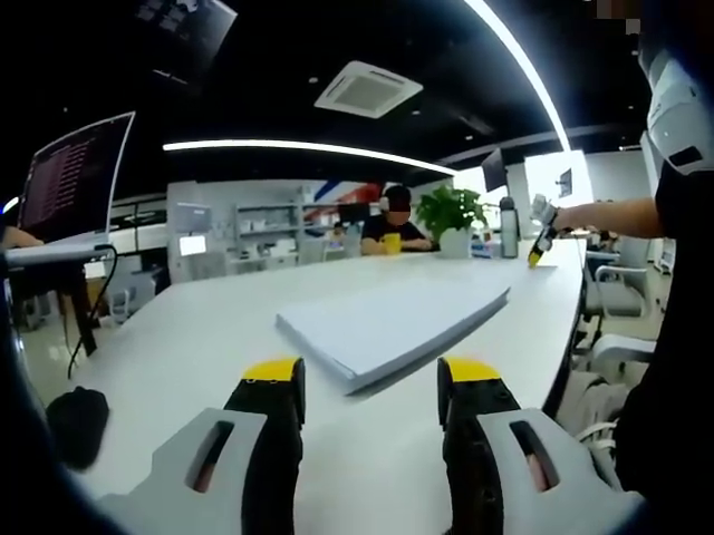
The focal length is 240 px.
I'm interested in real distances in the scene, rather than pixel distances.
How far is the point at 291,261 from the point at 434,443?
2762mm

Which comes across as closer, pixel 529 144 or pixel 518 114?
pixel 518 114

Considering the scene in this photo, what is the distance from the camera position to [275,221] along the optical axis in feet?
16.604

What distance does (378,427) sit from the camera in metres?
0.121

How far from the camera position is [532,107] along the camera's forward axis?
2550mm

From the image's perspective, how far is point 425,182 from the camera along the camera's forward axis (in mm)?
6210

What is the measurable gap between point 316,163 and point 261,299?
5302 millimetres

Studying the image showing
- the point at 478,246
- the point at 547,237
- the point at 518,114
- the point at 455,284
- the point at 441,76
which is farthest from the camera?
the point at 518,114

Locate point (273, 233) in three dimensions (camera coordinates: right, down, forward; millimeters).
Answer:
(-2135, -629, 5055)

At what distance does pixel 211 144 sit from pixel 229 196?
2.019 meters

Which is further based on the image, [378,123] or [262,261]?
[378,123]

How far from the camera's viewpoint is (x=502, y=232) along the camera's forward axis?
79.4cm

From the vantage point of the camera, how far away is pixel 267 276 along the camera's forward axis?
36.09 inches

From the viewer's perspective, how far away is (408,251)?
1.450 metres

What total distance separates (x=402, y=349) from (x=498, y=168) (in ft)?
7.644

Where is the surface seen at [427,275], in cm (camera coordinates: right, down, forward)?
(16.3, 4.0, 62.3)

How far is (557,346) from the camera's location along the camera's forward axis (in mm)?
165
